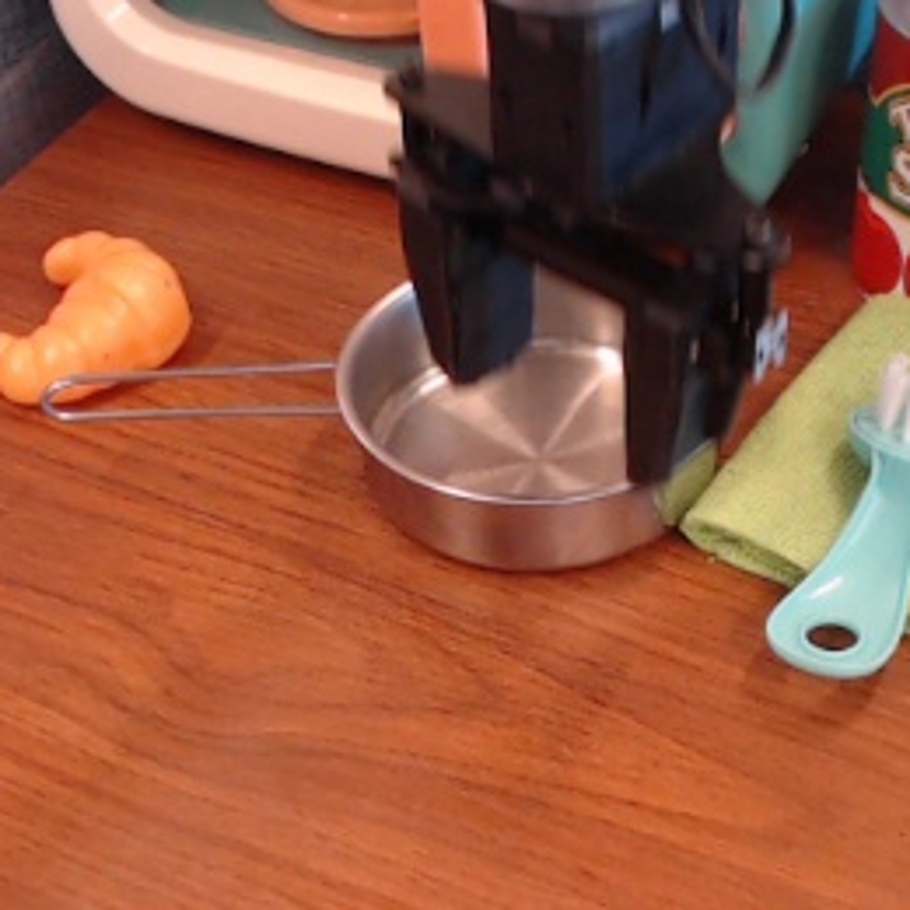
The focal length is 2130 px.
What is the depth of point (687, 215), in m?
0.412
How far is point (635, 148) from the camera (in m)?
0.418
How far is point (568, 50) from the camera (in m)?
0.395
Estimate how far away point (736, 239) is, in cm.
40.6
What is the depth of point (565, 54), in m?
0.396
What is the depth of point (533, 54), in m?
0.402
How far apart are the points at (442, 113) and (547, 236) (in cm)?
3.3
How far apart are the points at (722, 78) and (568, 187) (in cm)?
4.2
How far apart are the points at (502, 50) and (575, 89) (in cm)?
1.9
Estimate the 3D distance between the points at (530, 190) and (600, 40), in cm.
3.9
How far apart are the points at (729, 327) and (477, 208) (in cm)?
6.8
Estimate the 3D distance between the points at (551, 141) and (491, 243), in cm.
4.5
